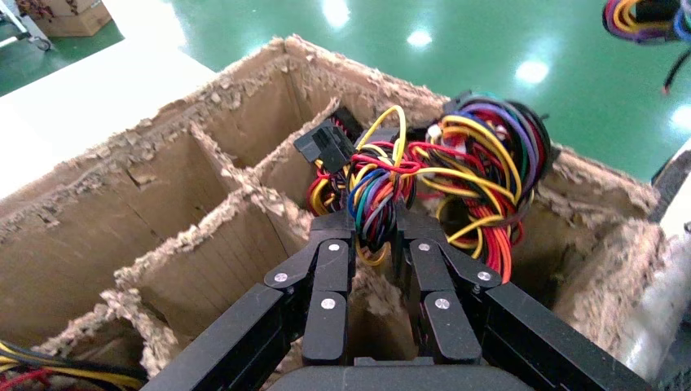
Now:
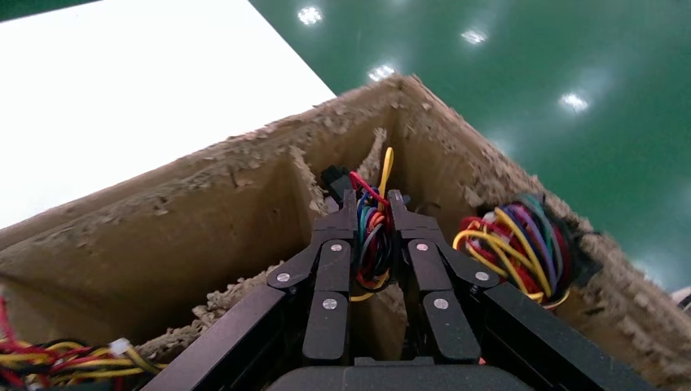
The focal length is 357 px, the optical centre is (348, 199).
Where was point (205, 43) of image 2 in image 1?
[138, 94]
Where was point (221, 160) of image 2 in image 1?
[107, 157]
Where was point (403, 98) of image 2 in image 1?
[290, 60]
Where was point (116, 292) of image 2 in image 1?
[38, 330]
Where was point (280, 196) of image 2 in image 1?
[197, 189]
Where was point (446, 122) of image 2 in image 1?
[331, 65]
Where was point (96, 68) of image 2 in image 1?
[33, 143]
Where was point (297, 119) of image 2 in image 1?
[181, 100]
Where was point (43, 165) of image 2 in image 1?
out of view
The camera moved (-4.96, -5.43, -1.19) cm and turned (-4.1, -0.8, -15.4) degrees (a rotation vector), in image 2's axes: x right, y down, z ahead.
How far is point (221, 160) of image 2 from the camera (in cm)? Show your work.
In image 1: (107, 157)
Lens distortion: small
Corrected for the turn = (107, 157) rotated by (4.1, 0.8, 15.4) degrees = (133, 69)
Parallax in y = 69 - 160 = -91 px
Pixels from centre = 69 - 199 = -130 px
Depth = (focal length * move down - pixels from centre * move ahead) / parallax = (357 * (-5.43) - (-130) * (-1.19)) / (-91) = (-1938.51 - 154.7) / (-91) = -2093.21 / (-91) = 23.0 cm
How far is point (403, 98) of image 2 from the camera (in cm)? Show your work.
In image 1: (290, 60)
Lens distortion: small
Corrected for the turn = (290, 60) rotated by (4.1, 0.8, 15.4) degrees = (337, 20)
Parallax in y = 20 - 98 = -78 px
Pixels from centre = 20 - 199 = -179 px
Depth = (focal length * move down - pixels from centre * move ahead) / parallax = (357 * (-5.43) - (-179) * (-1.19)) / (-78) = (-1938.51 - 213.01) / (-78) = -2151.52 / (-78) = 27.6 cm
